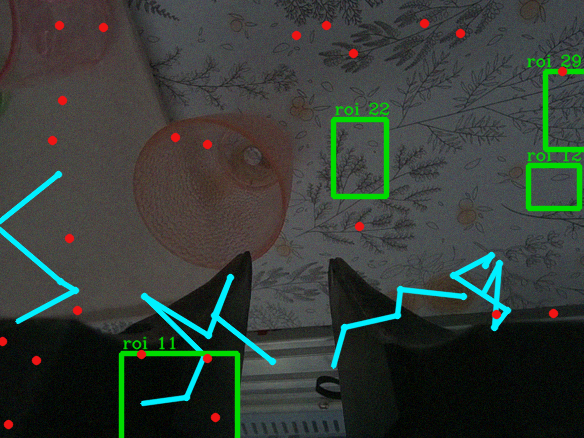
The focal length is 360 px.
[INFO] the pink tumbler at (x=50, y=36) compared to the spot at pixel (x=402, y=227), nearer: The pink tumbler at (x=50, y=36).
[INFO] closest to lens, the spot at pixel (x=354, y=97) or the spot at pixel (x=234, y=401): The spot at pixel (x=234, y=401).
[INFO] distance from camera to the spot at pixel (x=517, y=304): 28.0 centimetres.
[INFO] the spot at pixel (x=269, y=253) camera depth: 29.2 centimetres.
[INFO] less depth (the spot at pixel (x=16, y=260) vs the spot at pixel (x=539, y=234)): The spot at pixel (x=539, y=234).
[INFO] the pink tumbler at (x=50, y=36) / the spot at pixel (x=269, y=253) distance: 19.6 centimetres.
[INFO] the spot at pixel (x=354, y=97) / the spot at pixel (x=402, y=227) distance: 10.2 centimetres.
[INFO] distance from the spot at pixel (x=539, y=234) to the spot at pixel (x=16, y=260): 44.0 centimetres.
